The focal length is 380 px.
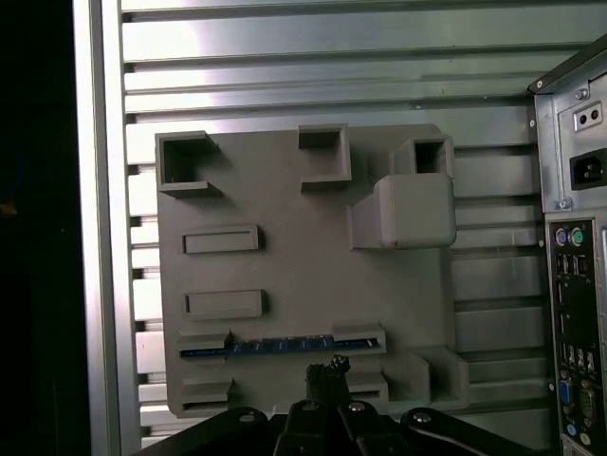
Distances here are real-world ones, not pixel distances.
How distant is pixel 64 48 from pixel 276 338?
1179 millimetres

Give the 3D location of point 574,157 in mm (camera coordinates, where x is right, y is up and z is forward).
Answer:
(193, 54, 263)

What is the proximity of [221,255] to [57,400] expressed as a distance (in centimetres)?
107.7

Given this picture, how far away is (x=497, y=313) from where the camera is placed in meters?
0.288

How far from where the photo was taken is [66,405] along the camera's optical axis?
1.033 meters

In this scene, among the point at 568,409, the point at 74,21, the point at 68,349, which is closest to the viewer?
the point at 568,409

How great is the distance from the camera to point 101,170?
285 millimetres

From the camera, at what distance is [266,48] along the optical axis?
11.38 inches

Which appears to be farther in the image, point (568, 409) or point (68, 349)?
point (68, 349)

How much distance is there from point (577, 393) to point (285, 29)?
33.7cm

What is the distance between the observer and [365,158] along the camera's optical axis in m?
0.282

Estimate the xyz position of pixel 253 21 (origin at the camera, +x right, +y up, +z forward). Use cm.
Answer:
(-3.8, 16.4, 29.0)

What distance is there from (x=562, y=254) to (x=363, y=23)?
8.92 inches

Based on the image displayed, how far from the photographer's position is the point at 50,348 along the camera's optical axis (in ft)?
3.410

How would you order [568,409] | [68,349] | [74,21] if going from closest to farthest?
[568,409] < [74,21] < [68,349]

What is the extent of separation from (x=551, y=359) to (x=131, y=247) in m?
0.334

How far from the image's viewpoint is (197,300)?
0.268 meters

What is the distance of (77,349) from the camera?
3.403ft

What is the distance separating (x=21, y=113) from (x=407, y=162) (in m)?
1.208

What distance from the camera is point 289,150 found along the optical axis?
0.920 ft

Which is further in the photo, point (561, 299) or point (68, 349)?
point (68, 349)

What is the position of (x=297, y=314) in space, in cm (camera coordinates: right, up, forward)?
(-0.4, -6.0, 27.8)
